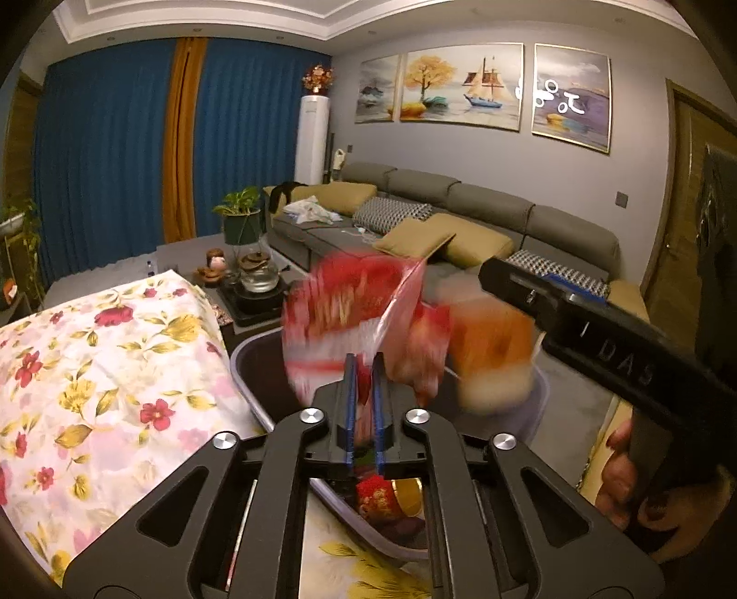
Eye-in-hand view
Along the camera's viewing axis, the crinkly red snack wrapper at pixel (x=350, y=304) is 5 inches out.
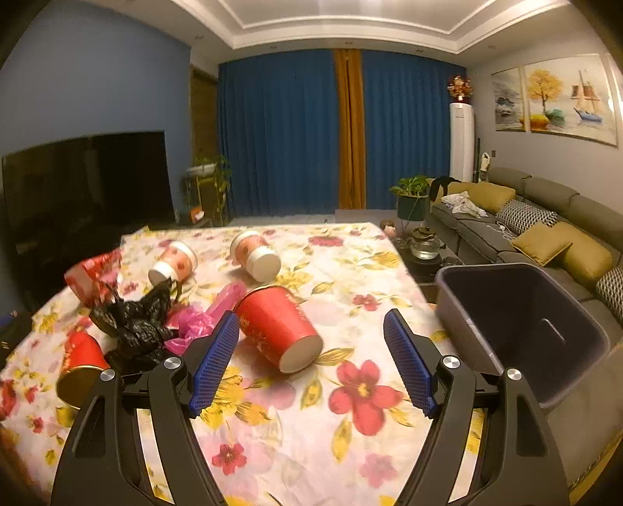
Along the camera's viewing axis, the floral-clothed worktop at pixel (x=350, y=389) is 8 inches out.
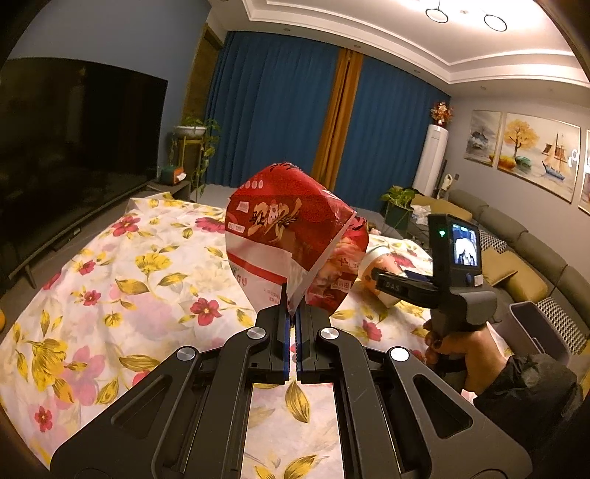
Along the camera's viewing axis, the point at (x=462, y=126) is 93 inches out.
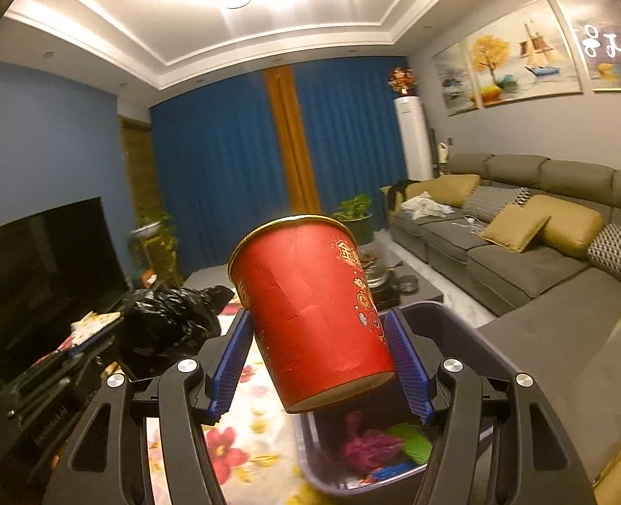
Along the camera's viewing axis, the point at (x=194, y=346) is 6 inches out.
